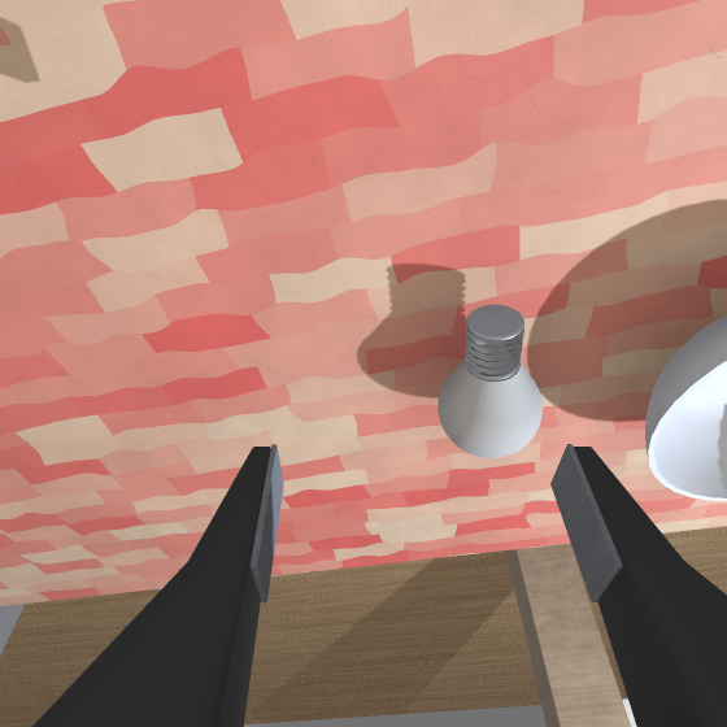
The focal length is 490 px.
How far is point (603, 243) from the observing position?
224mm

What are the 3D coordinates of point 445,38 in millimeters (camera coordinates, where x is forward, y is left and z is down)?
(170, -28, -112)

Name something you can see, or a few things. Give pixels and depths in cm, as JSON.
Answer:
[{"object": "bulb", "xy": [491, 388], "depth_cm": 22.9}]

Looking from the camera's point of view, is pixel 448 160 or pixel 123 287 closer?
pixel 448 160

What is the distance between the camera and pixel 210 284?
237 millimetres

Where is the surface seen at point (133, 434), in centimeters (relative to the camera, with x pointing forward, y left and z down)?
(31.1, 14.6, 4.5)

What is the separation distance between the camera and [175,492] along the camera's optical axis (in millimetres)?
356

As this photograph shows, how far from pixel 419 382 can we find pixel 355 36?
0.561ft

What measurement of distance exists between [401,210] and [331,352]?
3.45 inches

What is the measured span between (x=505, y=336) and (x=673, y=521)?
291 millimetres

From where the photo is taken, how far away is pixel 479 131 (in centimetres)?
19.1

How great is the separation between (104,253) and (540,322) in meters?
0.214

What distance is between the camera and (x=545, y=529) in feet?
1.300

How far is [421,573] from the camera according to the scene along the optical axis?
2.239 metres

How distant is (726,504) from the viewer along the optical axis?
1.226 ft

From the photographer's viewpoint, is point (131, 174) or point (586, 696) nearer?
point (131, 174)

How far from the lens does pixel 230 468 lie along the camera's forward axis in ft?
1.104

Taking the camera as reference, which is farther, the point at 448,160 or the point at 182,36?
the point at 448,160
